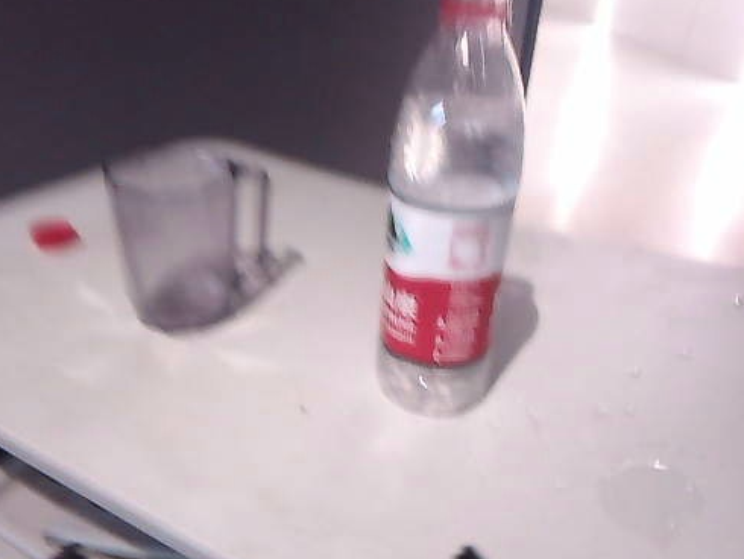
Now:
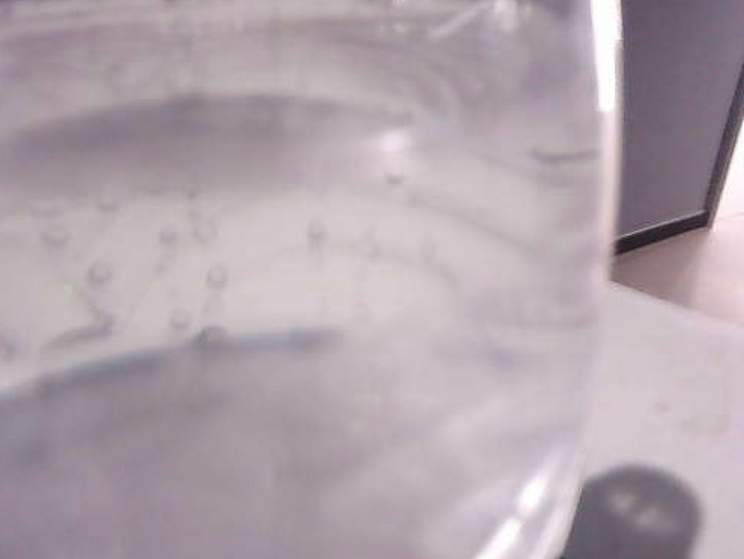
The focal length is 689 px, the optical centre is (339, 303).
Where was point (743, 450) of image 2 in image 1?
[552, 266]
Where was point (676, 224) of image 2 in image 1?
hidden
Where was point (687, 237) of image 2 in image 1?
hidden
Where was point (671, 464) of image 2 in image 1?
[524, 273]
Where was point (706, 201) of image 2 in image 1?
hidden
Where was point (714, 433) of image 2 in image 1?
[539, 262]
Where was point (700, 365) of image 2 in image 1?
[529, 238]
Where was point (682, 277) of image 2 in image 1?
hidden
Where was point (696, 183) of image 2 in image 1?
hidden
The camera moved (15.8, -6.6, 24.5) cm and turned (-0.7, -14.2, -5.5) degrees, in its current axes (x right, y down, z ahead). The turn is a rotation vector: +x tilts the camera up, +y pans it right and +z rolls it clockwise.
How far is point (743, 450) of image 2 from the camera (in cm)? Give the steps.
Same point in image 1: (552, 266)
Lens distortion: small
Without the rotation = (552, 266) rotated by (0.7, 14.2, 5.5) degrees = (763, 285)
Disparity in y = 285 - 450 = -165 px
Pixels from centre = 285 - 303 = -18 px
Depth = (focal length × move down - pixels from centre × move ahead) / disparity = (689 × (-6.6) - (-18) × 24.5) / (-165) = (-4547.4 - (-441)) / (-165) = -4106.4 / (-165) = 24.9 cm
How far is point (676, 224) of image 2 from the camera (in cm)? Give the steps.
Same point in image 1: hidden, so can't triangulate
Depth by eye ≈ 203.9 cm
